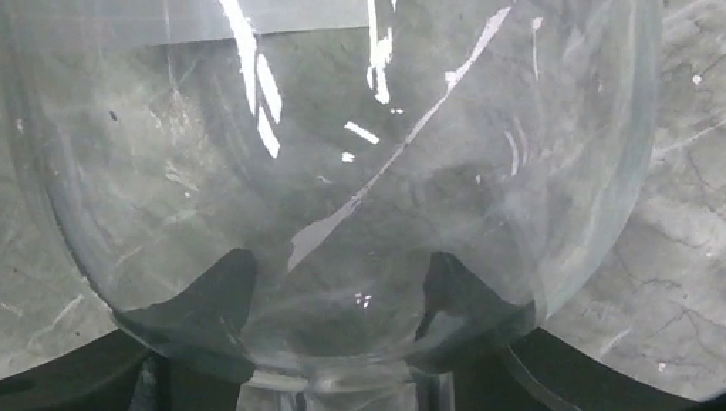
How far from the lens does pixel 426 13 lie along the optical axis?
136mm

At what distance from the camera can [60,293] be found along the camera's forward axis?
15.5cm

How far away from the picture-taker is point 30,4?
0.136 metres

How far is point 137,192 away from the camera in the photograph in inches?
5.75

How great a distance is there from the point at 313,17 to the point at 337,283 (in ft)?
0.202

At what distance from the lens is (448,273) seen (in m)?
0.153

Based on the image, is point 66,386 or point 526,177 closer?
point 66,386

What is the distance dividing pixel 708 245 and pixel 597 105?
0.049 m

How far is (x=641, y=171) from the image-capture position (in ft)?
0.491

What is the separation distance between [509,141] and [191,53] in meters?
0.076

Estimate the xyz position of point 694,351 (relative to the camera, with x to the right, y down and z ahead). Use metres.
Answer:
(0.089, 0.039, 0.164)

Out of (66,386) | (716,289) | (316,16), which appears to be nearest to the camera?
(66,386)

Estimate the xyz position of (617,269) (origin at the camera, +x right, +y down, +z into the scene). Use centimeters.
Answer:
(6.5, 1.6, 15.7)

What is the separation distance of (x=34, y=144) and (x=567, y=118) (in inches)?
4.96

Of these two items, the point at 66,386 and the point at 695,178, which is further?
the point at 695,178

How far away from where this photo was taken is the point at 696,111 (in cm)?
14.6

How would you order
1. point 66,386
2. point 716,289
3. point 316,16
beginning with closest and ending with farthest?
1. point 66,386
2. point 316,16
3. point 716,289

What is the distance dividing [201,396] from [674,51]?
0.127 m

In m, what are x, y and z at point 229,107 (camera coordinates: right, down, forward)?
(-0.030, -0.022, 0.140)

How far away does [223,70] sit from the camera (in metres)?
0.138

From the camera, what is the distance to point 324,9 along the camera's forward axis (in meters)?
0.134
